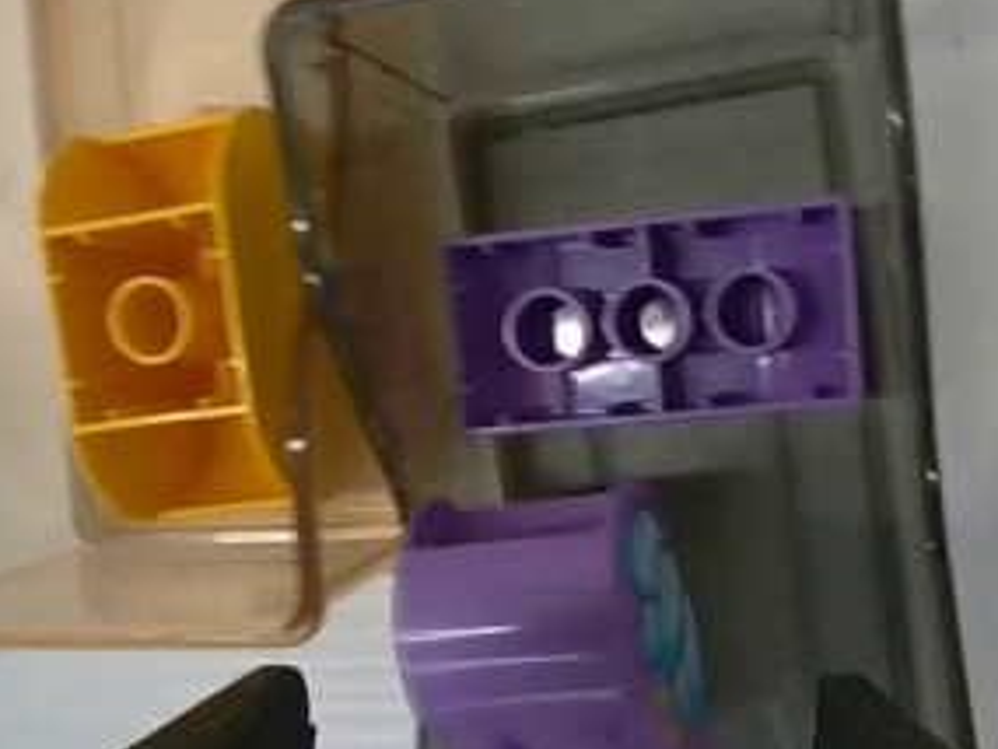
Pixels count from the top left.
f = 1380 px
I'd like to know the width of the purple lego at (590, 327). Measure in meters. 0.029
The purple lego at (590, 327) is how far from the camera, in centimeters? 20.6
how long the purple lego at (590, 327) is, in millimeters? 61
